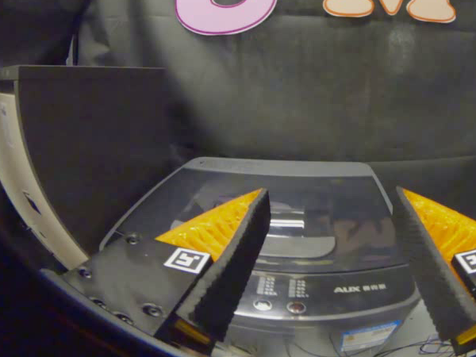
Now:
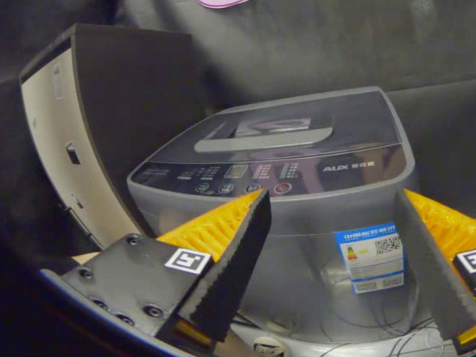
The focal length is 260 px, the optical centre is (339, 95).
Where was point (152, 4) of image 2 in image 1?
[127, 9]
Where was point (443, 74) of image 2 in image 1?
[429, 147]
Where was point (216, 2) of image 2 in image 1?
[200, 27]
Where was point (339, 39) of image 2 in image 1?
[331, 98]
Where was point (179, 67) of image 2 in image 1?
[147, 116]
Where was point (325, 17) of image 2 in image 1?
[321, 72]
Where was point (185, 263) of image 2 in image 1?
on the gripper
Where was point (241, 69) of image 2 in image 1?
[214, 112]
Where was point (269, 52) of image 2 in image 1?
[249, 100]
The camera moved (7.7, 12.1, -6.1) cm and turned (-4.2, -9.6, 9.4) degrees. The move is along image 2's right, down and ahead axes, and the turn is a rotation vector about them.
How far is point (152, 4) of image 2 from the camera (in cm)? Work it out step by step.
Match in image 1: (127, 9)
Lens distortion: too large to triangulate
Depth ≈ 60.5 cm
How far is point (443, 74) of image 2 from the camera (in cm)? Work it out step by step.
Match in image 1: (429, 147)
Lens distortion: too large to triangulate
Depth ≈ 64.0 cm
